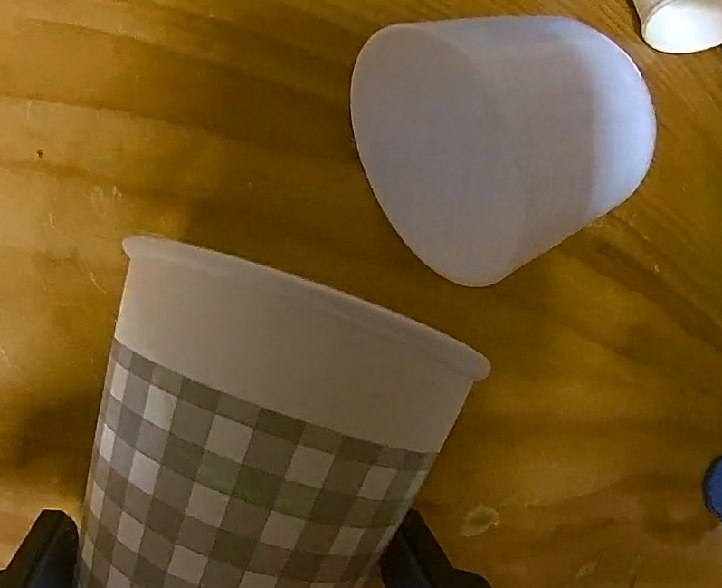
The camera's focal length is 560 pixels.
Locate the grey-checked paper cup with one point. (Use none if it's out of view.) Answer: (249, 496)
